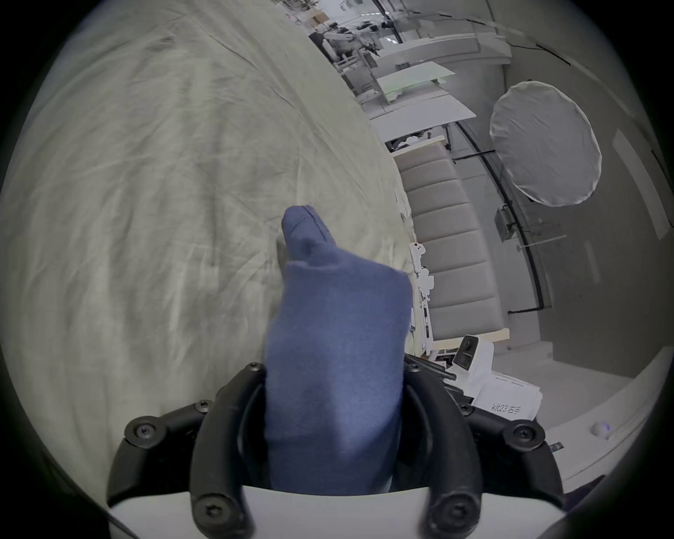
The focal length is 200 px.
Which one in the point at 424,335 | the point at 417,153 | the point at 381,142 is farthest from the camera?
the point at 417,153

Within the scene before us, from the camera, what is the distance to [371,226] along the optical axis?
34.1cm

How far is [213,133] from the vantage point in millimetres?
89

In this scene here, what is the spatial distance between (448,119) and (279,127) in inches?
120.20

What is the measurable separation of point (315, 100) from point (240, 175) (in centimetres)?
26.4

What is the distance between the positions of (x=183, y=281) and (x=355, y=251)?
7.93 inches

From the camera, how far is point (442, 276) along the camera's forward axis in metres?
0.85

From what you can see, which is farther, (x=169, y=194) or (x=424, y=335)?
(x=424, y=335)

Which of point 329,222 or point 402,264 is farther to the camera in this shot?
point 402,264

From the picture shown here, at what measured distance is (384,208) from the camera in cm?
47.2

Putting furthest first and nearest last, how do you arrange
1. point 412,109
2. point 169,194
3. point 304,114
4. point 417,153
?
point 412,109 → point 417,153 → point 304,114 → point 169,194

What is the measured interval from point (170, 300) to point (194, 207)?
0.05 metres

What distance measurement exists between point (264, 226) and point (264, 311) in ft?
0.17

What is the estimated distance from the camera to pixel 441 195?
91.1 cm

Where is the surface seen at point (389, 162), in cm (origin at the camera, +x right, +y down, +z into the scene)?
(26.0, -53.9, 88.3)

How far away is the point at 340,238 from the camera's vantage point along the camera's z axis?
0.22 metres

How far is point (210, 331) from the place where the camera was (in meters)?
0.08

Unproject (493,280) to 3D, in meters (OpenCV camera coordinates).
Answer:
(0.706, 0.045, 0.730)

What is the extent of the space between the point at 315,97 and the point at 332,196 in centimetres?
21.4

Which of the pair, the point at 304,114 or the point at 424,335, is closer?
the point at 304,114

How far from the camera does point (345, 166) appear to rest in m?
0.29

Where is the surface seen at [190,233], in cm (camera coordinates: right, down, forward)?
(-6.8, -1.7, 7.6)

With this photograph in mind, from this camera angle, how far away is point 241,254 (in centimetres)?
10.2
